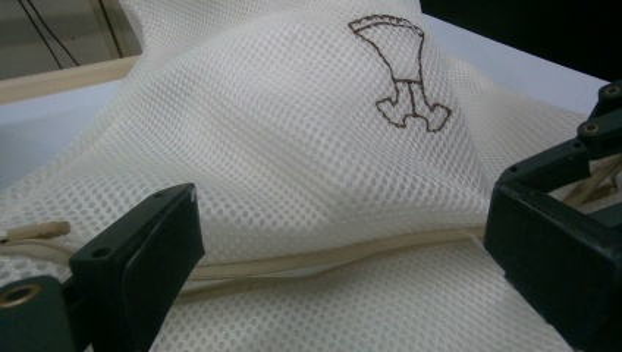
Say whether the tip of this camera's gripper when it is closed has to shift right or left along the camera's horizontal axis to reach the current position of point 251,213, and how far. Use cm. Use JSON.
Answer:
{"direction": "left", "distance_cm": 3.3}

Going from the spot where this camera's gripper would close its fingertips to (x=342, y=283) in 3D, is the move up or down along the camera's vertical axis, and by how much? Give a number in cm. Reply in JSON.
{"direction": "down", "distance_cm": 4.5}

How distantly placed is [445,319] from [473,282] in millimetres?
26

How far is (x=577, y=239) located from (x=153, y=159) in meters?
0.178

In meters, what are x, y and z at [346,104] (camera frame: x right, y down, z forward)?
(0.018, -0.036, 0.160)

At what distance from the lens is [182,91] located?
0.609ft

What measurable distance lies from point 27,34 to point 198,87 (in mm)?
1274

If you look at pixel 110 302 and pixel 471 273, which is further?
pixel 471 273

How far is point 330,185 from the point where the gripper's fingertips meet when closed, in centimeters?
2.5

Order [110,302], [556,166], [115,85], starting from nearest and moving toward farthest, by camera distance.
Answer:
[110,302]
[556,166]
[115,85]

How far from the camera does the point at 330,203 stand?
0.139 m

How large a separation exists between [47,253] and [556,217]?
0.139 metres

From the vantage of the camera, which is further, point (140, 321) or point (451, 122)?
point (451, 122)

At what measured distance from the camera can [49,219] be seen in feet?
0.372

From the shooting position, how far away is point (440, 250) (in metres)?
0.170

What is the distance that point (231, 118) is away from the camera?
0.548 ft

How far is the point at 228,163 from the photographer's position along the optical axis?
0.530ft

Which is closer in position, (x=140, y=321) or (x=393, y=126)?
(x=140, y=321)

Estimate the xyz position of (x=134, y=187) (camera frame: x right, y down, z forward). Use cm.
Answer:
(-7.2, 0.4, 12.9)

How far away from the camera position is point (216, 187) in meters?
0.139

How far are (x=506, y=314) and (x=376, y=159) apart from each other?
0.304 feet

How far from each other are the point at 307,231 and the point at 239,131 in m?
0.064

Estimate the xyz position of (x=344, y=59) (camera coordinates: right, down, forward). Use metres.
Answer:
(0.017, -0.062, 0.170)

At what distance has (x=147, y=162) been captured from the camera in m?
0.168

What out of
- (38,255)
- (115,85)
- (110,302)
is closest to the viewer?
(110,302)

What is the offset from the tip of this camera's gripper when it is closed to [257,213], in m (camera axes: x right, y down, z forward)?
(-0.031, 0.007, 0.015)

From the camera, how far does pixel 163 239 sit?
7.9cm
